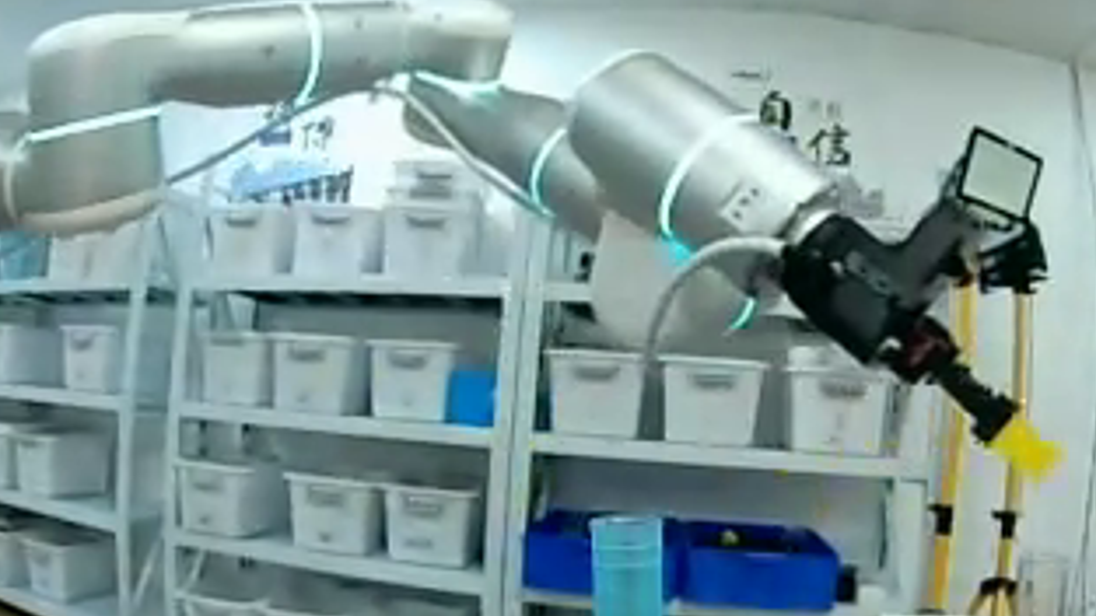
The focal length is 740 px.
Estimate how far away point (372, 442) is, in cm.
257.0
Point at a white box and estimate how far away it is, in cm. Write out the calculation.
Location: (709, 390)
Endpoints: (667, 397), (758, 405)
Size in the image = sqrt((758 - 667)^2 + (405 - 397)^2) = 91 px
Physical size: about 24.6 cm
Depth = focal length * physical size / size in the image = 740 * 24.6 / 91 = 200.0 cm
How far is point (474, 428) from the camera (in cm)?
204.0
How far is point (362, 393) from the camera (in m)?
2.190
